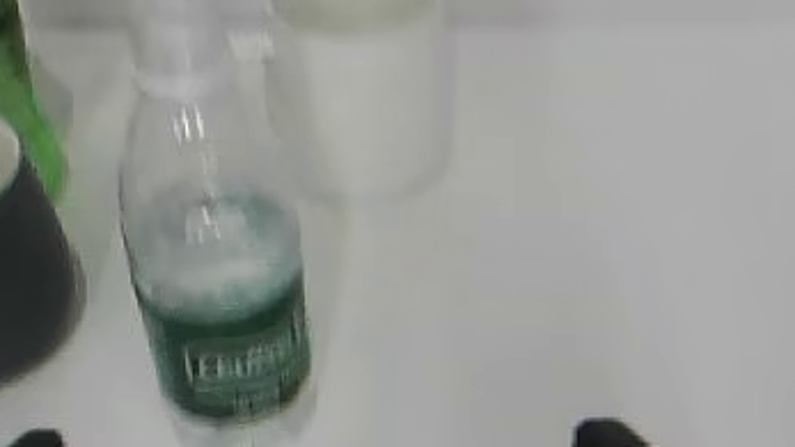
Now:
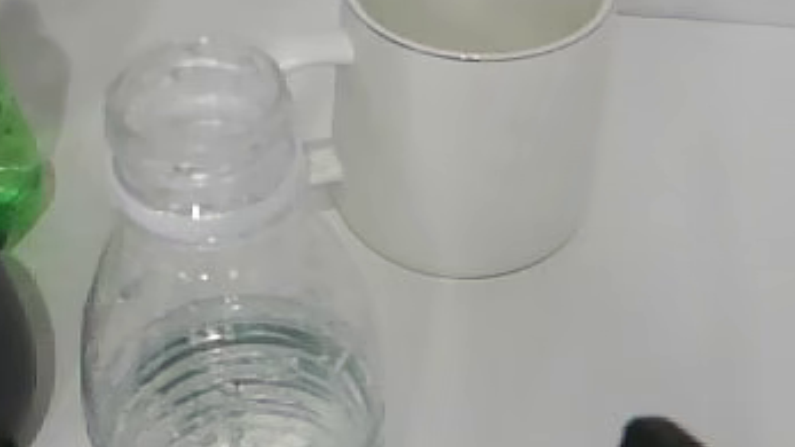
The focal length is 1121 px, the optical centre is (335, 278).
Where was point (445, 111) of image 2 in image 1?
[340, 80]
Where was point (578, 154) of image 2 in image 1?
[438, 109]
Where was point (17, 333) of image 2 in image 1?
[62, 246]
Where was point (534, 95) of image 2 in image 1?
[399, 65]
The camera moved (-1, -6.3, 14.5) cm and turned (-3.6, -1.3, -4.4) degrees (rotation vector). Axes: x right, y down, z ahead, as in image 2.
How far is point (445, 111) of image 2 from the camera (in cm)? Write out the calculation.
Match in image 1: (340, 80)
Lens distortion: small
Without the rotation = (340, 80) rotated by (3.6, 1.3, 4.4) degrees = (384, 8)
Disparity in y = 8 − 111 = -103 px
Pixels from centre = 8 − 278 = -270 px
Depth = (focal length × move down − pixels from centre × move ahead) / disparity = (1121 × (-6.3) − (-270) × 14.5) / (-103) = (-7062.3 − (-3915)) / (-103) = -3147.3 / (-103) = 30.6 cm
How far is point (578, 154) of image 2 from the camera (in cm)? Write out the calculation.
Match in image 1: (438, 109)
Lens distortion: small
Without the rotation = (438, 109) rotated by (3.6, 1.3, 4.4) degrees = (481, 45)
Disparity in y = 45 − 154 = -109 px
Pixels from centre = 45 − 278 = -233 px
Depth = (focal length × move down − pixels from centre × move ahead) / disparity = (1121 × (-6.3) − (-233) × 14.5) / (-109) = (-7062.3 − (-3378.5)) / (-109) = -3683.8 / (-109) = 33.8 cm
